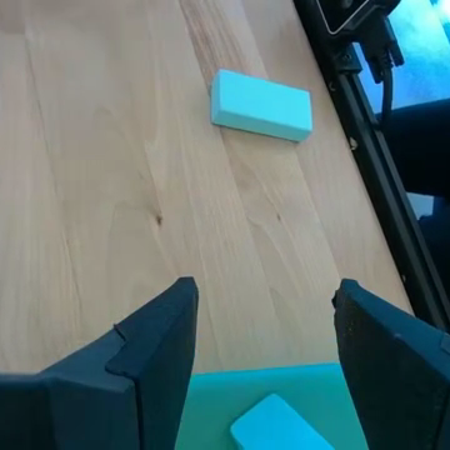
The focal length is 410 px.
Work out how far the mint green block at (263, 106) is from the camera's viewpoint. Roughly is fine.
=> 24 centimetres
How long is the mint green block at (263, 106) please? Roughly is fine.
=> 6 centimetres
